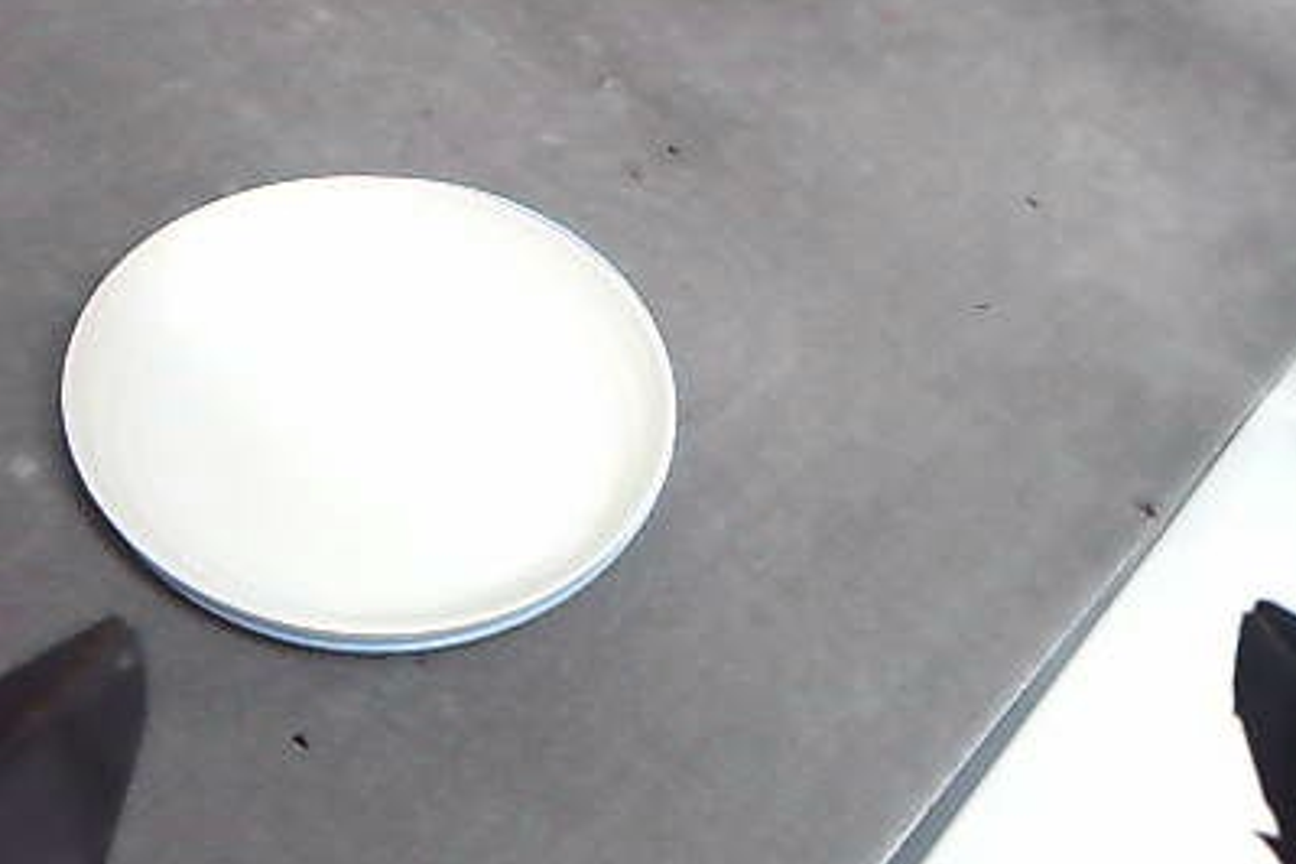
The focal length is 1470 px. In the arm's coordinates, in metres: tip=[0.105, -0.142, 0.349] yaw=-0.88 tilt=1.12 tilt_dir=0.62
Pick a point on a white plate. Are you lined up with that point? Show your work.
White plate: at (371, 404)
Going straight down, the gripper lands: below the picture
Error right in the picture ≈ -0.076 m
Error up in the picture ≈ 0.277 m
Picture right, in the arm's axes = (cos(yaw), sin(yaw)) = (cos(-0.88), sin(-0.88)) = (0.637, -0.771)
Picture up, in the arm's axes = (-sin(yaw), cos(yaw)) = (0.771, 0.637)
Move = error right * picture right + error up * picture up = -0.076 * (0.637, -0.771) + 0.277 * (0.771, 0.637) = (0.165, 0.235) m
Target = tip + move = (0.105, -0.142) + (0.165, 0.235) = (0.270, 0.093) m
Distance to move = sqrt(0.165^2 + 0.235^2) = 0.287 m
Lined up (within 0.02 m)? 0.287 >= 0.02, so no
